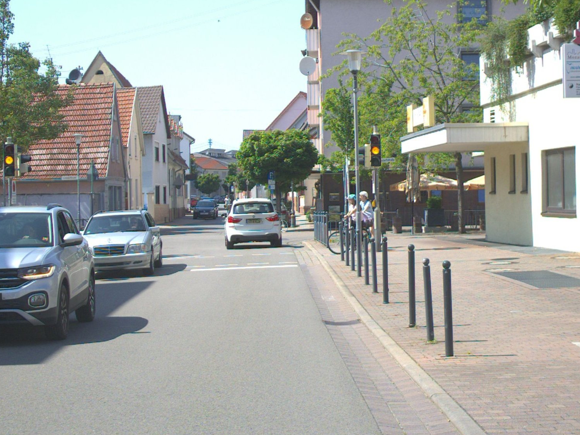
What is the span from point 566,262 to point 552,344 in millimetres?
13578

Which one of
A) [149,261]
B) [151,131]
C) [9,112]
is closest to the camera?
[149,261]

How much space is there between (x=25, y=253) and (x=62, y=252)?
470 mm

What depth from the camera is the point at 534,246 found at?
1335 inches

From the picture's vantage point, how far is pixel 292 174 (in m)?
64.9

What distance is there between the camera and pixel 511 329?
15.8m

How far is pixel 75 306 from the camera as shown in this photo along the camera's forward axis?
50.5 ft

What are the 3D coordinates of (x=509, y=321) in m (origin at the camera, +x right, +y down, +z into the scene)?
(2.79, 1.31, 16.93)

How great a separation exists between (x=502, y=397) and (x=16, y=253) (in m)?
6.93

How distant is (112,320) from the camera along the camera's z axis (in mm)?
18083

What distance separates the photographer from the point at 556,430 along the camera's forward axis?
29.5 ft

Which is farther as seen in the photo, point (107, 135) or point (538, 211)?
point (107, 135)

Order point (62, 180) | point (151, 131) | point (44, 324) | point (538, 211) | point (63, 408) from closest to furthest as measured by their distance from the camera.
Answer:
point (63, 408), point (44, 324), point (538, 211), point (62, 180), point (151, 131)

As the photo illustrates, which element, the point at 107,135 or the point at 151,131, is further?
the point at 151,131

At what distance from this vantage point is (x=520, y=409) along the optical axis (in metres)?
9.75

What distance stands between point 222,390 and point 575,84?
2058 centimetres

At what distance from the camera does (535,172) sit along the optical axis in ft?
111

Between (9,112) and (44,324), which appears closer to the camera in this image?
(44,324)

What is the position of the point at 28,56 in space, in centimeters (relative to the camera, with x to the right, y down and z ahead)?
(-770, -468, 3910)

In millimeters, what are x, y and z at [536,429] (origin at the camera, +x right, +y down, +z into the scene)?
(1651, 1411, 8935)

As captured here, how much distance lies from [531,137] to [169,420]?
2466 centimetres

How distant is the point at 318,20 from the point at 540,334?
180 ft

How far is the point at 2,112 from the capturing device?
38.9m
